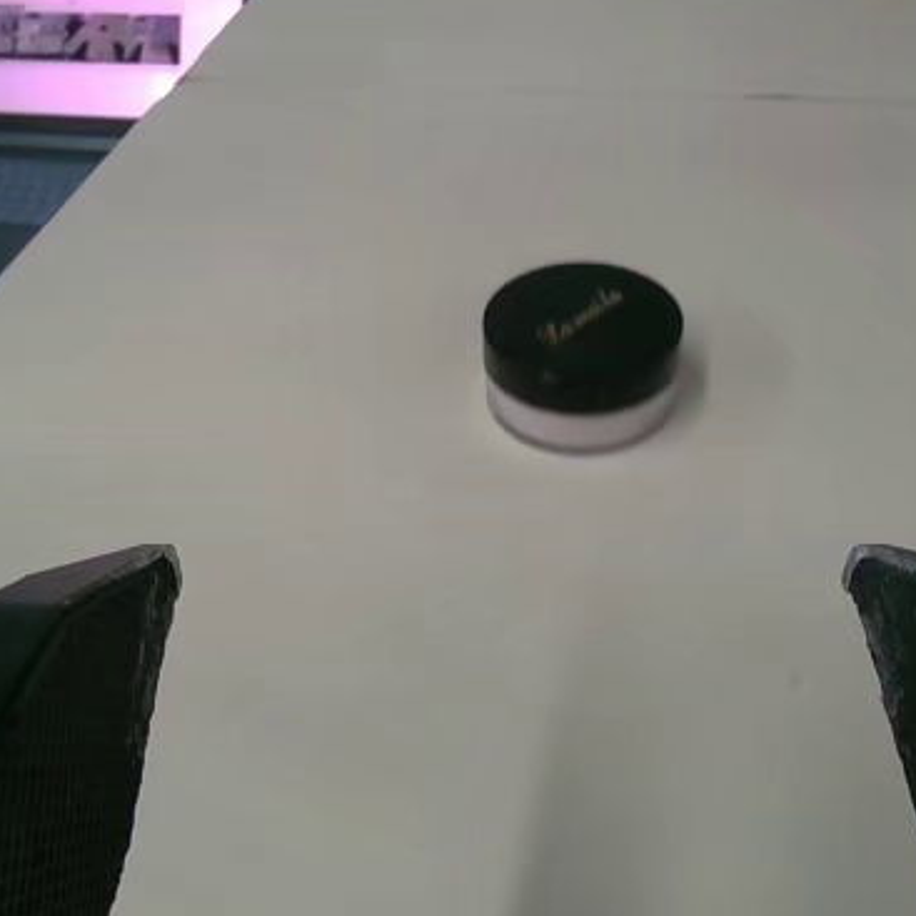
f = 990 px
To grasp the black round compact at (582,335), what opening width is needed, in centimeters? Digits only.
5.1

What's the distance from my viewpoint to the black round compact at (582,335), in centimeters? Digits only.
26.8

